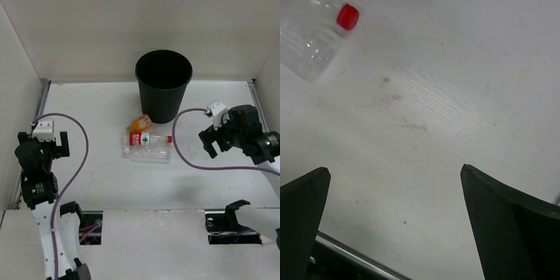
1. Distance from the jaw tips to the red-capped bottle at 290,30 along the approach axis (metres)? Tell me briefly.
Around 0.268 m forward.
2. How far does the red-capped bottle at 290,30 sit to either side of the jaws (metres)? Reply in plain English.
0.161 m to the left to line up with the red-capped bottle at 290,30.
